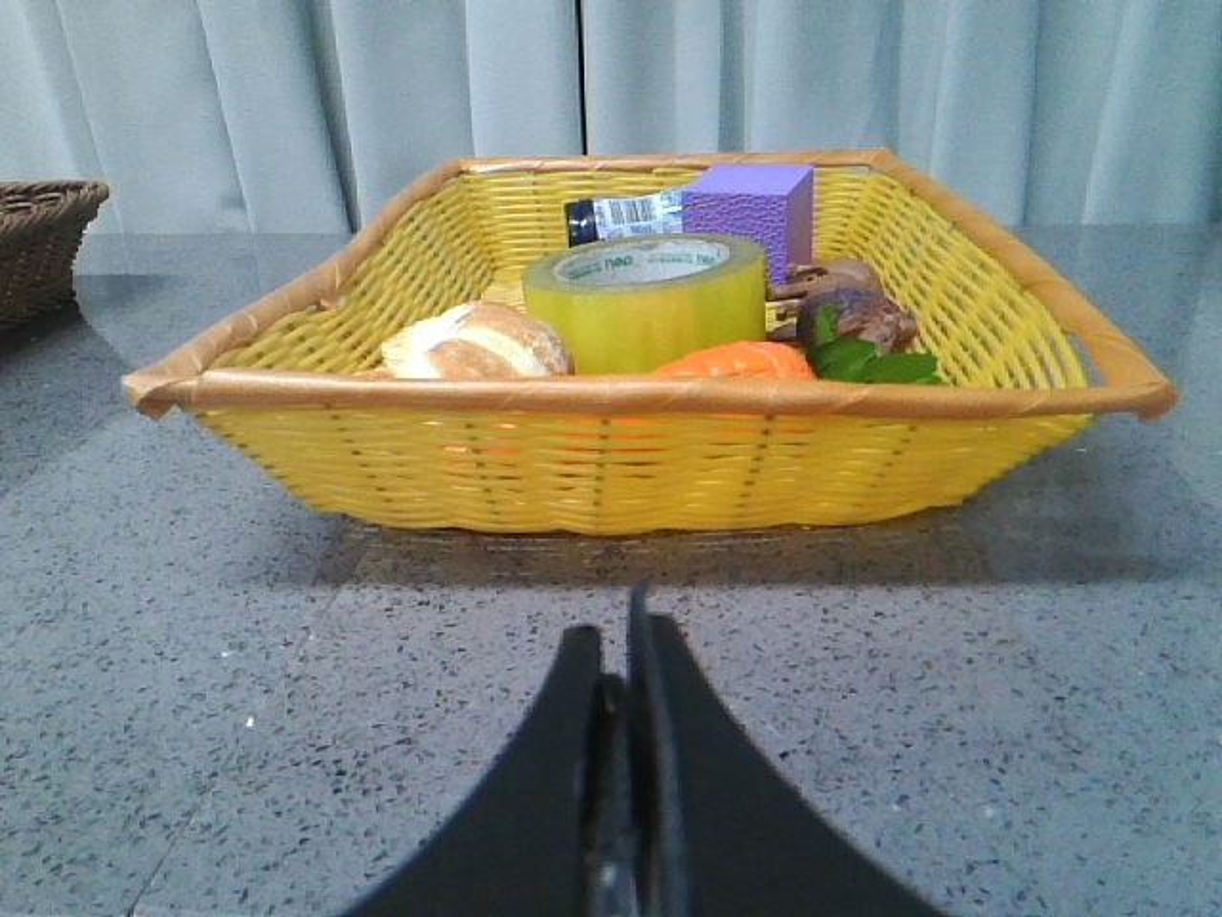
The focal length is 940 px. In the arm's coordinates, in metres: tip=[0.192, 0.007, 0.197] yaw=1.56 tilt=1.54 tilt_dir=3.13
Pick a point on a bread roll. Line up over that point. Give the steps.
Bread roll: pixel (474, 344)
Where the gripper would land: below the image
Gap right in the image ≈ -0.053 m
Gap up in the image ≈ 0.229 m
Image right, in the arm's axes = (cos(yaw), sin(yaw)) = (cos(1.56), sin(1.56)) = (0.011, 1.000)
Image up, in the arm's axes = (-sin(yaw), cos(yaw)) = (-1.000, 0.011)
Move = gap right × image right + gap up × image up = -0.053 × (0.011, 1.000) + 0.229 × (-1.000, 0.011) = (-0.230, -0.050) m
Target = tip + move = (0.192, 0.007) + (-0.230, -0.050) = (-0.038, -0.043) m
Distance to move = √((-0.230)² + (-0.050)²) = 0.235 m
Lined up already (within 0.02 m)? 0.235 ≥ 0.02, so no
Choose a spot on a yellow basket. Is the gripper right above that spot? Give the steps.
Yellow basket: pixel (650, 469)
Where the gripper would land: below the image
Gap right in the image ≈ 0.006 m
Gap up in the image ≈ 0.157 m
Image right, in the arm's axes = (cos(yaw), sin(yaw)) = (cos(1.56), sin(1.56)) = (0.011, 1.000)
Image up, in the arm's axes = (-sin(yaw), cos(yaw)) = (-1.000, 0.011)
Move = gap right × image right + gap up × image up = 0.006 × (0.011, 1.000) + 0.157 × (-1.000, 0.011) = (-0.157, 0.008) m
Target = tip + move = (0.192, 0.007) + (-0.157, 0.008) = (0.035, 0.015) m
Distance to move = √((-0.157)² + 0.008²) = 0.157 m
Lined up (within 0.02 m)? 0.157 ≥ 0.02, so no
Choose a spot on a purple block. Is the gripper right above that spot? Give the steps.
Purple block: pixel (745, 201)
Where the gripper would land: below the image
Gap right in the image ≈ 0.068 m
Gap up in the image ≈ 0.421 m
Image right, in the arm's axes = (cos(yaw), sin(yaw)) = (cos(1.56), sin(1.56)) = (0.011, 1.000)
Image up, in the arm's axes = (-sin(yaw), cos(yaw)) = (-1.000, 0.011)
Move = gap right × image right + gap up × image up = 0.068 × (0.011, 1.000) + 0.421 × (-1.000, 0.011) = (-0.420, 0.073) m
Target = tip + move = (0.192, 0.007) + (-0.420, 0.073) = (-0.228, 0.080) m
Distance to move = √((-0.420)² + 0.073²) = 0.426 m
Lined up (within 0.02 m)? 0.426 ≥ 0.02, so no
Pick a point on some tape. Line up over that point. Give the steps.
Tape: pixel (644, 298)
Where the gripper would land: below the image
Gap right in the image ≈ 0.009 m
Gap up in the image ≈ 0.276 m
Image right, in the arm's axes = (cos(yaw), sin(yaw)) = (cos(1.56), sin(1.56)) = (0.011, 1.000)
Image up, in the arm's axes = (-sin(yaw), cos(yaw)) = (-1.000, 0.011)
Move = gap right × image right + gap up × image up = 0.009 × (0.011, 1.000) + 0.276 × (-1.000, 0.011) = (-0.276, 0.012) m
Target = tip + move = (0.192, 0.007) + (-0.276, 0.012) = (-0.084, 0.019) m
Distance to move = √((-0.276)² + 0.012²) = 0.276 m
Lined up already (within 0.02 m)? 0.276 ≥ 0.02, so no
